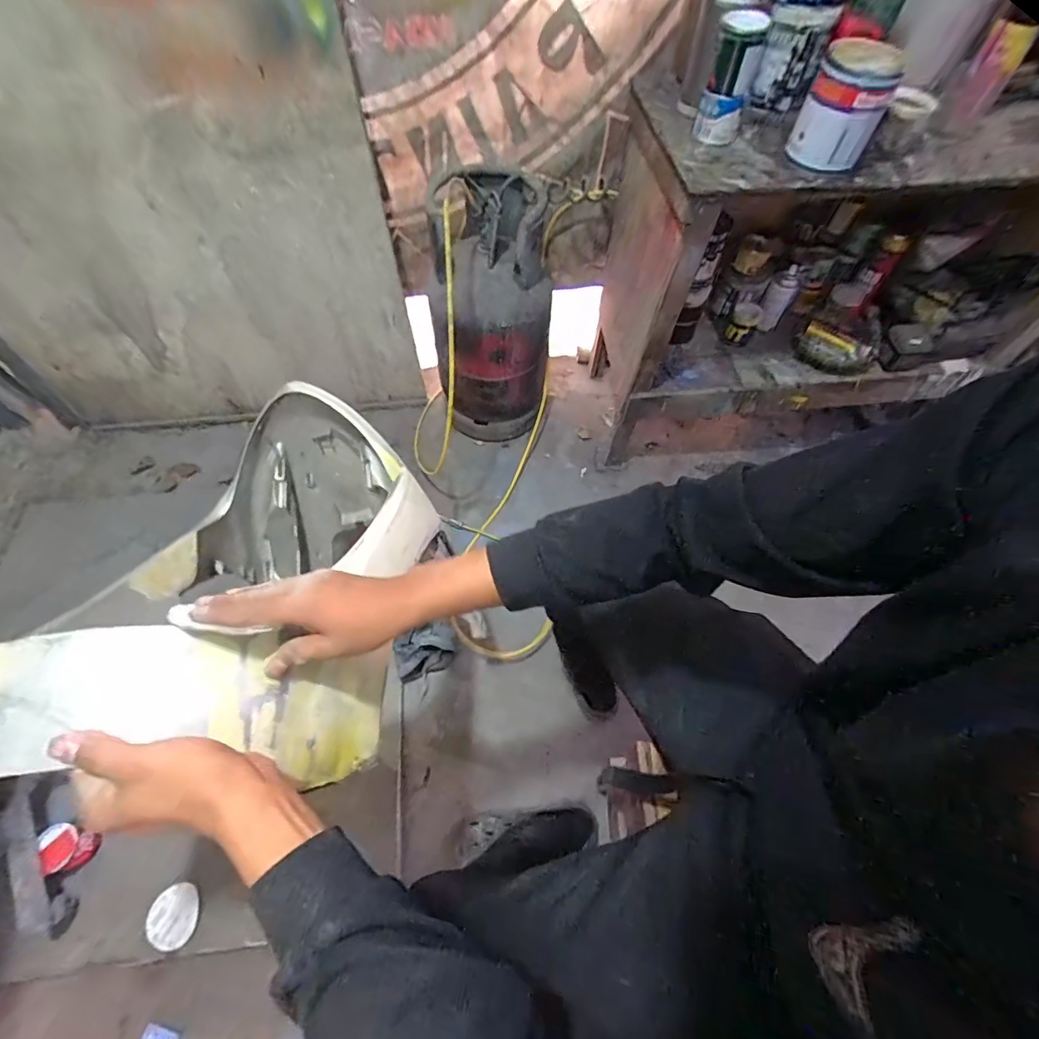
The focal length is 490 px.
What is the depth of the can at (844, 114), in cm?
73.8
